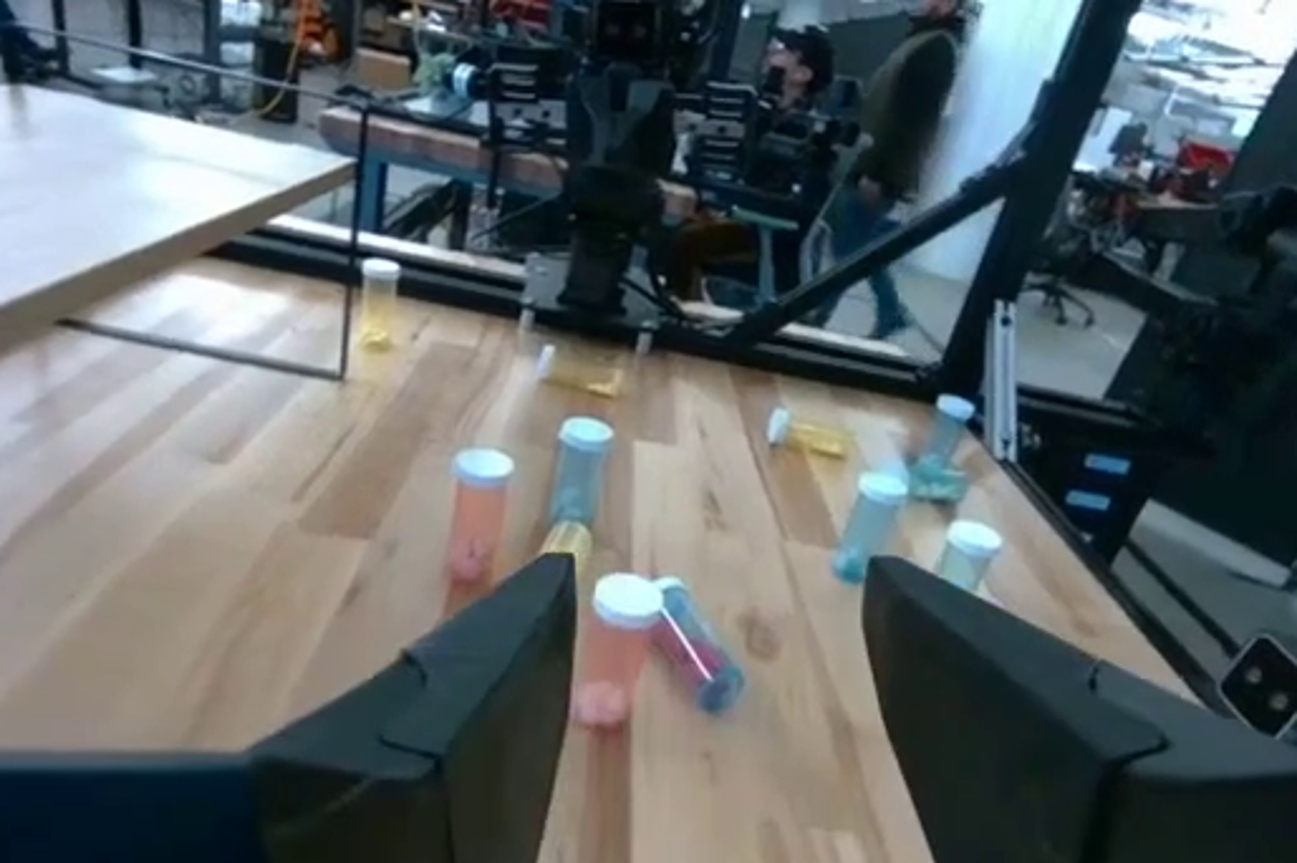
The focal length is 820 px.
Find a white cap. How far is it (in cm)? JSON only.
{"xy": [624, 594], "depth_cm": 30.6}
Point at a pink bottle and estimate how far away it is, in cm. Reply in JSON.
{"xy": [485, 468], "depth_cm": 36.6}
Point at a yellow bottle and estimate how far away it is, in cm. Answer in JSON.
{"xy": [821, 437], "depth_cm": 62.5}
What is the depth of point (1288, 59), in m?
2.66
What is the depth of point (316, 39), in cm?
521.9
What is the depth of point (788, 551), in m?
0.48
